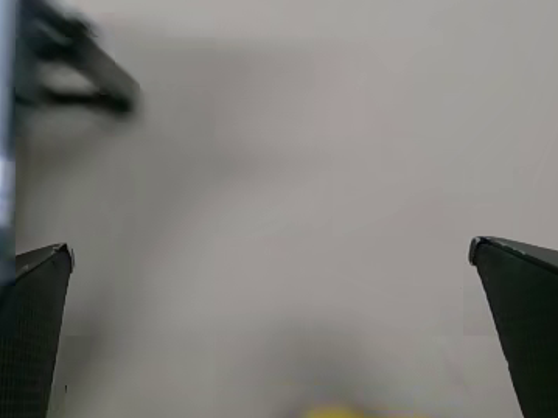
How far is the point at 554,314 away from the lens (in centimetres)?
8.5

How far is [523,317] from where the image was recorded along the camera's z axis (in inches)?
3.66

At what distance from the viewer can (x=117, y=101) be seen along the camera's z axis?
238mm

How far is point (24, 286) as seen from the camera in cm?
7.6

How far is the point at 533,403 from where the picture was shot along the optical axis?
9.0 cm

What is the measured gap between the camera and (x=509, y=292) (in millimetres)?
97

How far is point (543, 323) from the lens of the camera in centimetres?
8.7
